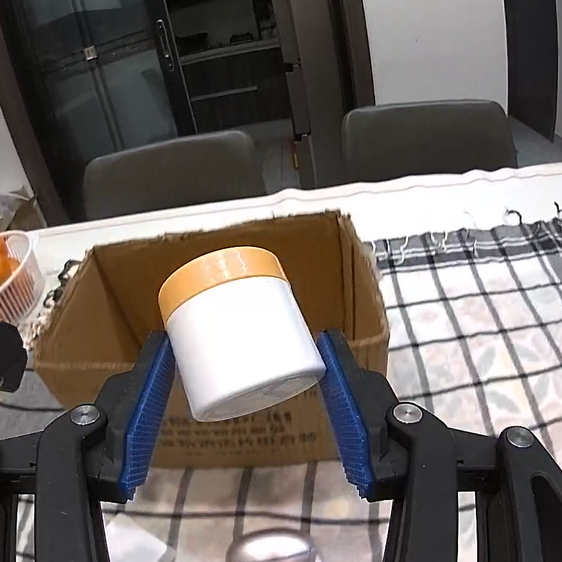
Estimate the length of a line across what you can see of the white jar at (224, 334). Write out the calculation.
True span ≈ 3.6 cm
Edges: (173, 352), (299, 310)
Span in pixels = sqrt((299 - 173)^2 + (352 - 310)^2) = 133 px
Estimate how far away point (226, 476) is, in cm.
28.8
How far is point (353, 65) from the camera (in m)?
1.306
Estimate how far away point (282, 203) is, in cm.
67.3
